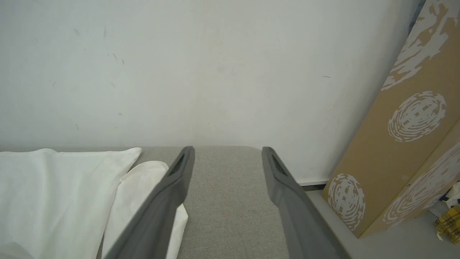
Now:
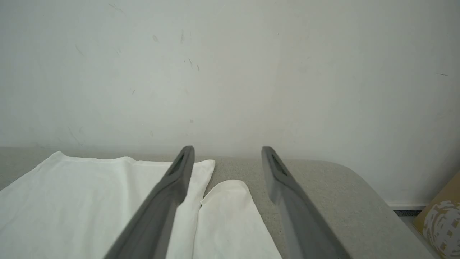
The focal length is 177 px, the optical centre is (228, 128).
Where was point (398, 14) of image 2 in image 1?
[289, 28]
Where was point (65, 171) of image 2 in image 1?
out of view
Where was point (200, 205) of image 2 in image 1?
[119, 182]
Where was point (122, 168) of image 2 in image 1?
[41, 159]
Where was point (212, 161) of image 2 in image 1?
[139, 148]
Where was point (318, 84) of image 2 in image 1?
[235, 82]
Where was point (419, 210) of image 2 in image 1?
[325, 184]
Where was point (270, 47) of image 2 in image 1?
[191, 48]
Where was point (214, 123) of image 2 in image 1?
[144, 116]
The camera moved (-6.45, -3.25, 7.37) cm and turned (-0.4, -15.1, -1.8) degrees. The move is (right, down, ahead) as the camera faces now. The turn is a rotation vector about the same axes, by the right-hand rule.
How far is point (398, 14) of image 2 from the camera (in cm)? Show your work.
Same point in image 1: (289, 28)
Lens distortion: too large to triangulate
Depth ≈ 36.7 cm
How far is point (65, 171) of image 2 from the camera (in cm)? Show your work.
Same point in image 1: out of view, so can't triangulate
Depth ≈ 34.2 cm
